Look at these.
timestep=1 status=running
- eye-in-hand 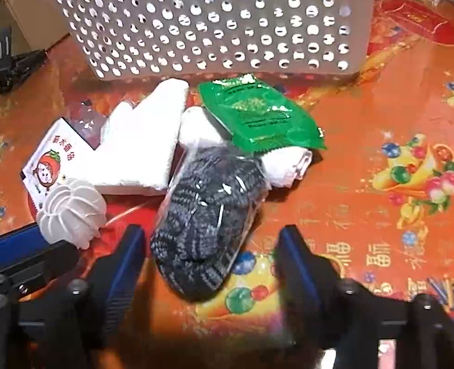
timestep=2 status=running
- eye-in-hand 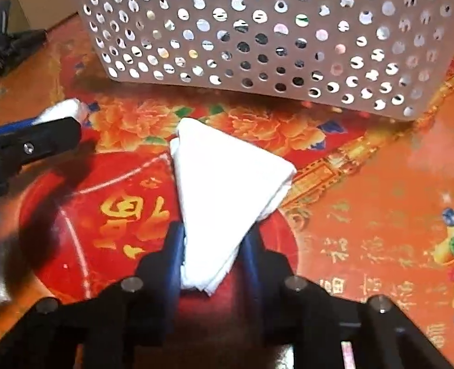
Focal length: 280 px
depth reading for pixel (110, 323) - 6 centimeters
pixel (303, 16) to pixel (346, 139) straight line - 9 centimeters
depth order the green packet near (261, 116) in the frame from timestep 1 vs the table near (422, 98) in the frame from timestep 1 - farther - The table
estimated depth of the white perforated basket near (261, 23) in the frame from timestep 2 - 14 centimeters
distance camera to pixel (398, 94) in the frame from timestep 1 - 19 centimeters
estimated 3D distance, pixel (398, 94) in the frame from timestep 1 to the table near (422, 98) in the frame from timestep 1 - 2 centimeters
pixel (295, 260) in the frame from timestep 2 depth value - 14 centimeters
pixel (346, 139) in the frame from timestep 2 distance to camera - 18 centimeters
